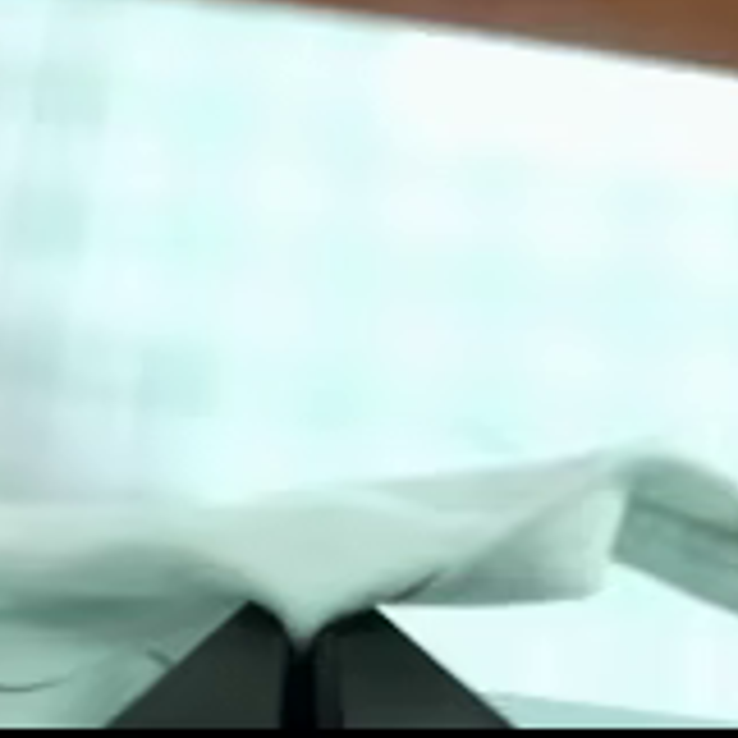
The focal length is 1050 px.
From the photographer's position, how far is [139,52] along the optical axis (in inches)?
23.86

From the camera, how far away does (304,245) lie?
582 mm

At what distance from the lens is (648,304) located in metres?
0.610

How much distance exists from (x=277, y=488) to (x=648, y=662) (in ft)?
0.690

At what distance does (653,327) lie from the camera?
60.6 cm

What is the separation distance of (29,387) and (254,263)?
0.137 metres

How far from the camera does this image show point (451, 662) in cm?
52.1

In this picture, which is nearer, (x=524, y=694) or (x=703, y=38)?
(x=524, y=694)

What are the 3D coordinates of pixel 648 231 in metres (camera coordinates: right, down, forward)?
(0.161, -0.080, 0.626)

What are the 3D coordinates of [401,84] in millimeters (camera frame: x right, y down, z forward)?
(19, -168, 629)

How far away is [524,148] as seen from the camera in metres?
0.629

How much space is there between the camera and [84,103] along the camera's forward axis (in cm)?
58.8

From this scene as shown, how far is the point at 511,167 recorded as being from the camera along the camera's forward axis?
2.046 ft

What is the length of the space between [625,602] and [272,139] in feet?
1.046

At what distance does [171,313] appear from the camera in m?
0.553

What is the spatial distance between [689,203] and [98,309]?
34.9 cm

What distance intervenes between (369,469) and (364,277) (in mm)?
110

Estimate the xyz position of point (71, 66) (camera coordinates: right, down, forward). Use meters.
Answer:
(-0.170, -0.173, 0.595)

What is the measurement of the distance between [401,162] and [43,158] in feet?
0.660
